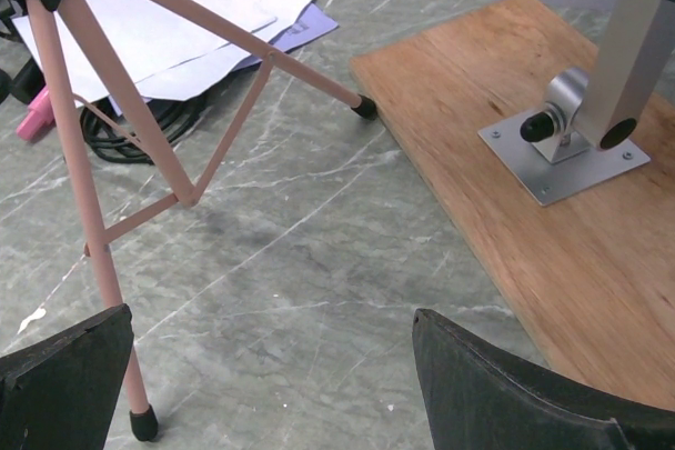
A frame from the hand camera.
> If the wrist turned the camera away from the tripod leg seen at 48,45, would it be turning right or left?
right
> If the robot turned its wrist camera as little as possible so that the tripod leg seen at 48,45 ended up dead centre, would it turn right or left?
left
